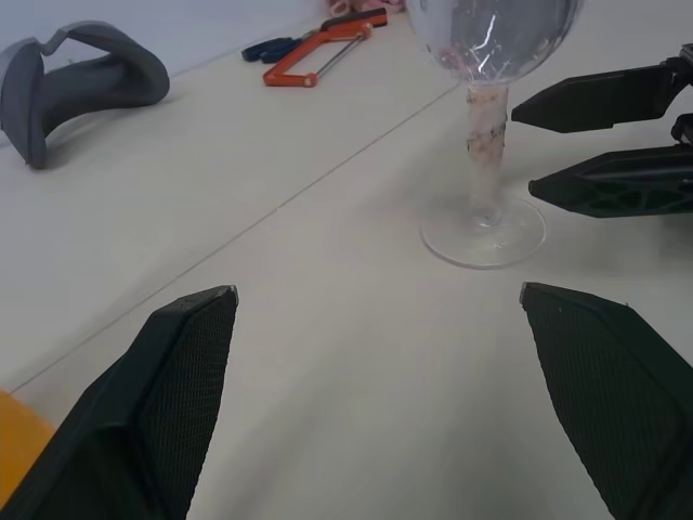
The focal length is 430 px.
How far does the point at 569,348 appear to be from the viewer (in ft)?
0.270

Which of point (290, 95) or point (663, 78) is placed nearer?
point (663, 78)

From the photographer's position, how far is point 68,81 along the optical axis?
448 millimetres

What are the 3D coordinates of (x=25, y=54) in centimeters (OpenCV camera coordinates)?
(-29.9, -19.6, 39.9)

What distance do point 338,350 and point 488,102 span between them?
0.128 metres

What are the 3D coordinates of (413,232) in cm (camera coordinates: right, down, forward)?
(4.0, -1.8, 25.0)

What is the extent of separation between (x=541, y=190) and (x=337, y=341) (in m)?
0.113

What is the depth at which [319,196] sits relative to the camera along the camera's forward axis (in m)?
0.297

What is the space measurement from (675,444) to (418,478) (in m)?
0.101

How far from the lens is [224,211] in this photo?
0.304 meters

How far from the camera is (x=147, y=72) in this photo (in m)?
0.478

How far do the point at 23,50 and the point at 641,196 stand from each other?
50.7cm

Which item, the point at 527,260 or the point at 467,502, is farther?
the point at 527,260

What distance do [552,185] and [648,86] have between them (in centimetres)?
9.7

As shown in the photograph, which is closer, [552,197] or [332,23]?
[552,197]

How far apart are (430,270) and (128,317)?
6.58 inches

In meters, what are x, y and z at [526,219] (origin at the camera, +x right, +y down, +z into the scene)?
(0.102, -0.024, 0.238)

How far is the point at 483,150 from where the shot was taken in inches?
8.14

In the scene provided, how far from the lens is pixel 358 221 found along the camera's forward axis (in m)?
0.267

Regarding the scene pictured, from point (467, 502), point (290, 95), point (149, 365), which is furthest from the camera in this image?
point (290, 95)

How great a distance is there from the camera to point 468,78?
174 millimetres

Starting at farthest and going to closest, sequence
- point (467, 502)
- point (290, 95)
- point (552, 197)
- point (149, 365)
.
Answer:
point (290, 95)
point (552, 197)
point (467, 502)
point (149, 365)

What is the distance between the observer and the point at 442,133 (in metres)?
0.335
